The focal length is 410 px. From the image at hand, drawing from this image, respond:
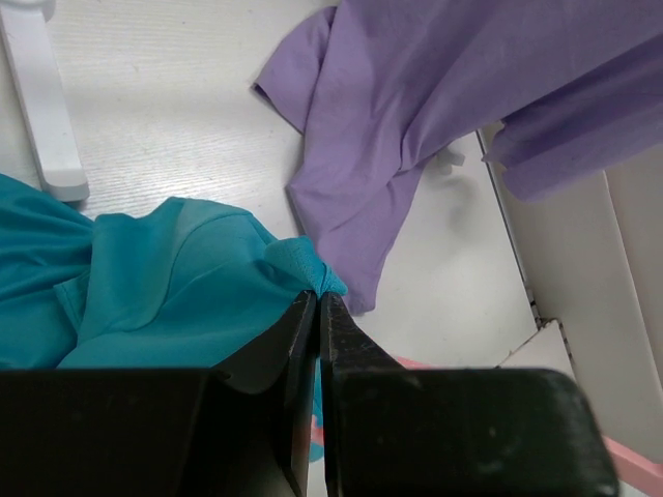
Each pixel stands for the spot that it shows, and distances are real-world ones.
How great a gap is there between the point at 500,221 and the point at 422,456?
71.3cm

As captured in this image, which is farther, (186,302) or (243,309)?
(186,302)

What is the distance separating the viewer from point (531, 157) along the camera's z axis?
498mm

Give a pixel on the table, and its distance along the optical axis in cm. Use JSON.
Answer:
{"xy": [466, 249], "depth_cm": 62.1}

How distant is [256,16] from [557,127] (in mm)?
377

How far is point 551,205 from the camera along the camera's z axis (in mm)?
672

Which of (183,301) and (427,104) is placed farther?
(427,104)

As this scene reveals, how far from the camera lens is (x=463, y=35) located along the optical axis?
1.546ft

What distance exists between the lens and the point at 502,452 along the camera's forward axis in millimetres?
29

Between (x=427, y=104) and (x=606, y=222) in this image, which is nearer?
(x=427, y=104)

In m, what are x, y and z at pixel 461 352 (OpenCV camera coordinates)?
(0.183, 0.141, 0.582)

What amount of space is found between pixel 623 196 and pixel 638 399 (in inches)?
13.50

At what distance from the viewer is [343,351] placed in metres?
0.088

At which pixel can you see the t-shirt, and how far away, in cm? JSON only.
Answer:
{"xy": [177, 280], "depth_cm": 23.4}

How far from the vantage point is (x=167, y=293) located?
0.236m

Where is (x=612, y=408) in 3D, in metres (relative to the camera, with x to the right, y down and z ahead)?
(0.488, 0.270, 0.703)

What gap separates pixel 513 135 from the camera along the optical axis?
0.511 m

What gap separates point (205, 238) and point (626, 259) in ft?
2.125

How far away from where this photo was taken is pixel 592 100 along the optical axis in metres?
0.438
